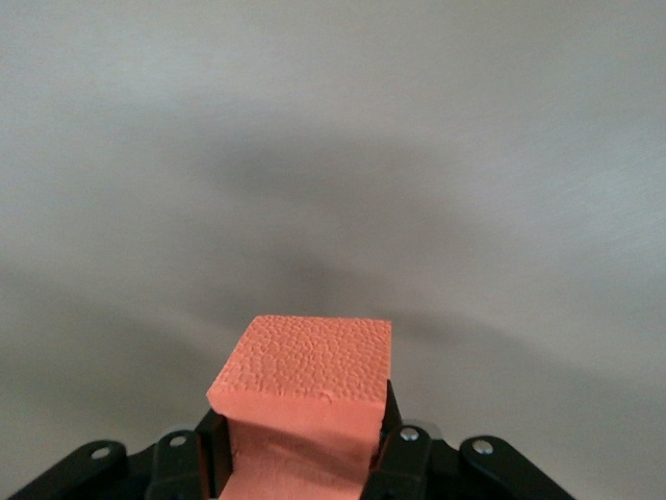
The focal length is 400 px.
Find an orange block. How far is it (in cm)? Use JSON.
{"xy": [299, 390], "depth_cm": 12.4}
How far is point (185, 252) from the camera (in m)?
0.279
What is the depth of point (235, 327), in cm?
27.9
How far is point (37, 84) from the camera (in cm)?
28.6
